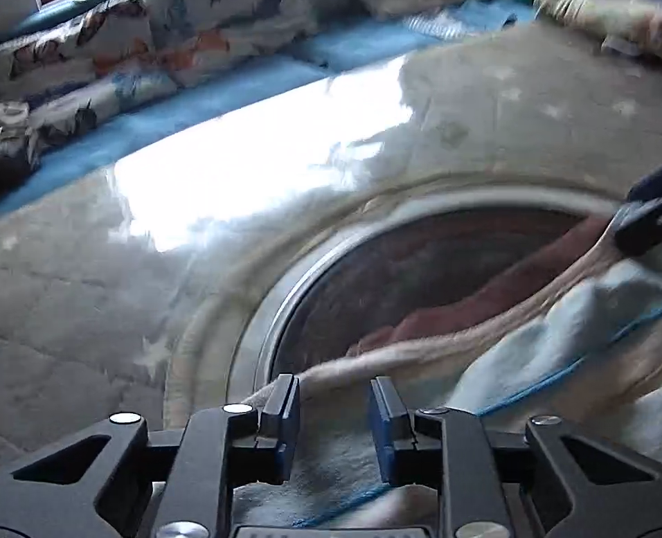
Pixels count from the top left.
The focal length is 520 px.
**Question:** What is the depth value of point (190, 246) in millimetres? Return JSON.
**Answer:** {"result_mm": 306}

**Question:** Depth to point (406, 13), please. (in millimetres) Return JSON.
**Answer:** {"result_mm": 1743}

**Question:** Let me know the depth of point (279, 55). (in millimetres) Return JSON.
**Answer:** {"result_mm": 1598}

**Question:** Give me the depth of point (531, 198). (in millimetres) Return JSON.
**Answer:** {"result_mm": 298}

